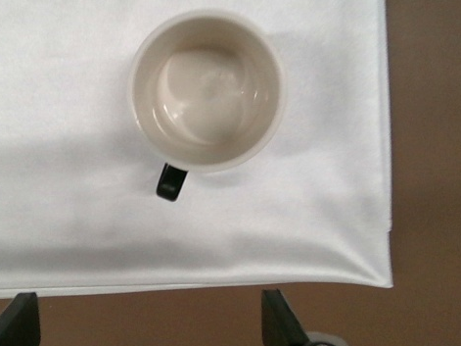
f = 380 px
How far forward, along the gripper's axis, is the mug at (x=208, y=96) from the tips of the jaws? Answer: Approx. 15.6 centimetres.
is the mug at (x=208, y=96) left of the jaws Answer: No.
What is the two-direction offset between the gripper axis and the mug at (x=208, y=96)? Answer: 3.9 centimetres right / 9.2 centimetres up.
